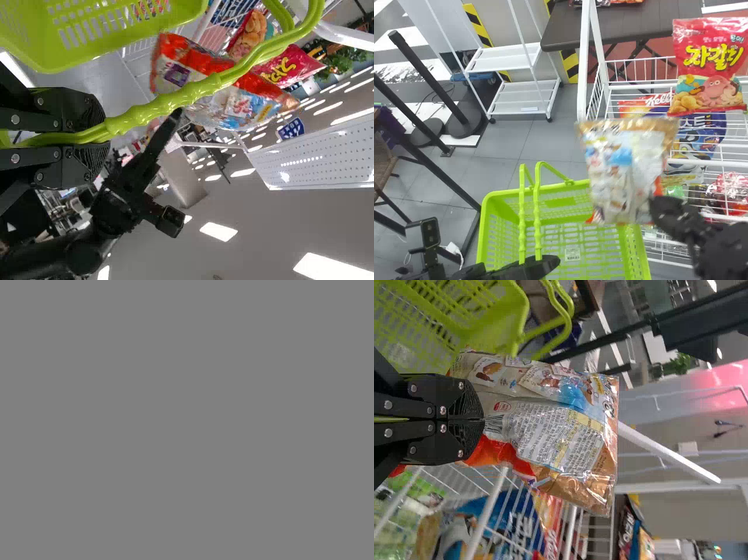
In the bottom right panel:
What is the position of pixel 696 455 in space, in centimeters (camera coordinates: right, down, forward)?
(88.9, 23.3, 152.4)

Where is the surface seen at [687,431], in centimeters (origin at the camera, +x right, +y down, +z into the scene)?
(97.4, 9.0, 179.9)

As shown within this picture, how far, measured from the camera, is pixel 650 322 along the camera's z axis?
5.406 feet

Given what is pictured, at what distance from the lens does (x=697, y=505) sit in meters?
1.515

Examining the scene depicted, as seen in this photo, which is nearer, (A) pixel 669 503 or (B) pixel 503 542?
(B) pixel 503 542

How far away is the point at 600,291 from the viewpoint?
1.204m

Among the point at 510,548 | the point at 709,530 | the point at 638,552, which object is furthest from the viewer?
the point at 709,530

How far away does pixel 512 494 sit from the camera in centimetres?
50.3

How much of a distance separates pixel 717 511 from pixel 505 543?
5.235 feet

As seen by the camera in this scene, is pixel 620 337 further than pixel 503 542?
Yes

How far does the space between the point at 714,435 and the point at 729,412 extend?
245 mm

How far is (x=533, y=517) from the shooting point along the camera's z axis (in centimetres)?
48.0

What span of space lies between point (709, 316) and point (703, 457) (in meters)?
0.933

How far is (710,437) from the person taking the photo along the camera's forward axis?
1644 mm

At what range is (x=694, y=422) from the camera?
182.2cm

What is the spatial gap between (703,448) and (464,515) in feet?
5.362

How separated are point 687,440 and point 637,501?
1.958 ft

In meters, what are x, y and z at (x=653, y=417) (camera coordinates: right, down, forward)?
(0.812, -0.018, 2.059)

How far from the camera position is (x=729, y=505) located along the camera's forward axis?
4.750 feet

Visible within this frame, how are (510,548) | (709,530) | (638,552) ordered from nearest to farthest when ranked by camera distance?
1. (510,548)
2. (638,552)
3. (709,530)

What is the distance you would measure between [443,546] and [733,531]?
198.0cm

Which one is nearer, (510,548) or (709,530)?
(510,548)

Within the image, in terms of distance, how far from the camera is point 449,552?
45.0 cm
